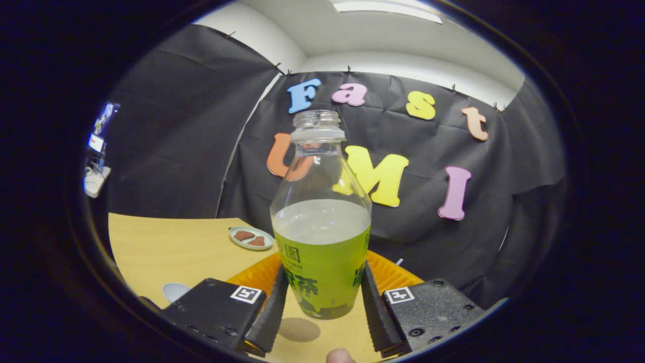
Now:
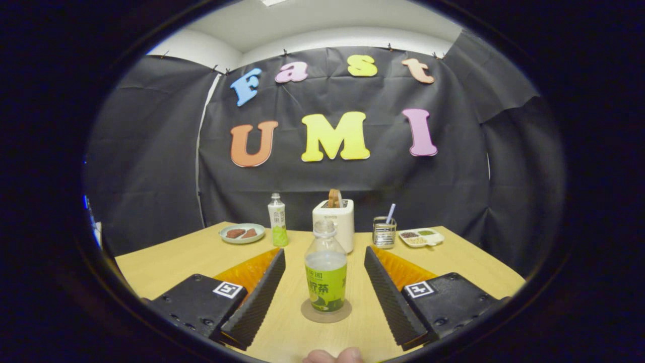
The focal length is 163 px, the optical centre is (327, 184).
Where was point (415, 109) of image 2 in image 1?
[460, 168]
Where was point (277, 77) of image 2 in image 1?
[334, 95]
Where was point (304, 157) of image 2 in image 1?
[335, 187]
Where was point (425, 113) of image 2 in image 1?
[467, 174]
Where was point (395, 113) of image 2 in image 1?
[438, 168]
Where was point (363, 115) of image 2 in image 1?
[406, 161]
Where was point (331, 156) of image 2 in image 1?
[361, 194]
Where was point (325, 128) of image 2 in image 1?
[365, 164]
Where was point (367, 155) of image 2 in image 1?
[396, 204]
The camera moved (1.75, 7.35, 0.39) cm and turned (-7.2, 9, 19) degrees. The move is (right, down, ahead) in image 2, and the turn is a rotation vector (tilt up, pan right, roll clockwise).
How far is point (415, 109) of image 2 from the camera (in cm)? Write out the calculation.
In image 1: (460, 168)
Lens distortion: too large to triangulate
Depth ≈ 65.2 cm
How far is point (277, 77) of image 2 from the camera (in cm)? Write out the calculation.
In image 1: (334, 95)
Lens distortion: too large to triangulate
Depth ≈ 78.0 cm
